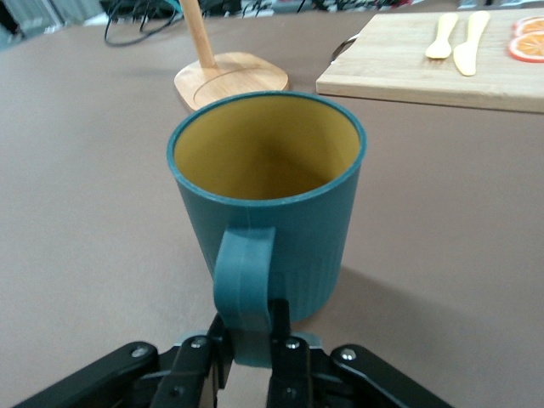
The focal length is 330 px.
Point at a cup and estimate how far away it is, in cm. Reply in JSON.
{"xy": [265, 163], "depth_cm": 17.2}
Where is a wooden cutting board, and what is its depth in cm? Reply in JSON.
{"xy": [386, 65], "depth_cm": 39.2}
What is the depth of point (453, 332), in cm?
18.1
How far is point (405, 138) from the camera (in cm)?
31.3
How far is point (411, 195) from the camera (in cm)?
25.9
